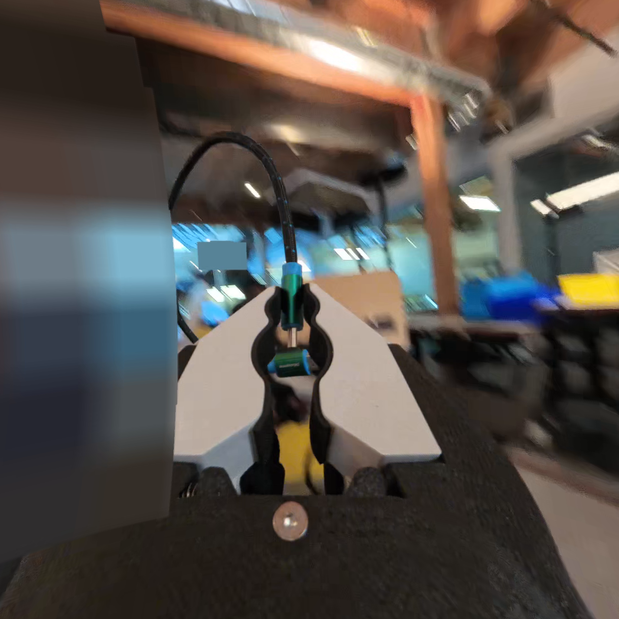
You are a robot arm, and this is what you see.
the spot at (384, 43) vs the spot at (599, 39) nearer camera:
the spot at (384, 43)
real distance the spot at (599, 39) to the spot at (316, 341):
4.53 m
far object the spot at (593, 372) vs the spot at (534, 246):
the spot at (534, 246)
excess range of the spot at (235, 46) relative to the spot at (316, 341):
2.04 m
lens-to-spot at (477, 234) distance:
4.16 m
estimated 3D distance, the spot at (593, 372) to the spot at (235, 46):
3.08 m
